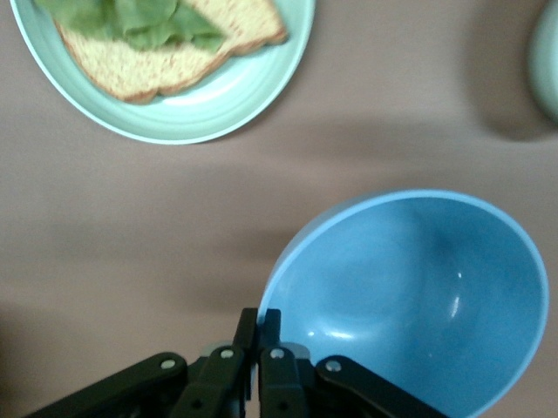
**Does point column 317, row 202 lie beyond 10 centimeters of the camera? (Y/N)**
Y

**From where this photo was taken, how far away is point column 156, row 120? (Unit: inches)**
Around 10 inches

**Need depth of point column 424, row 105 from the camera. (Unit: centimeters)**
Around 27 centimeters

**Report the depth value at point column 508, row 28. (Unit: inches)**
Around 10 inches

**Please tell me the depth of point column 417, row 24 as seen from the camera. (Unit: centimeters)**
Around 25 centimeters

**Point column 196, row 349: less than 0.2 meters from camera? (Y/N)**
N

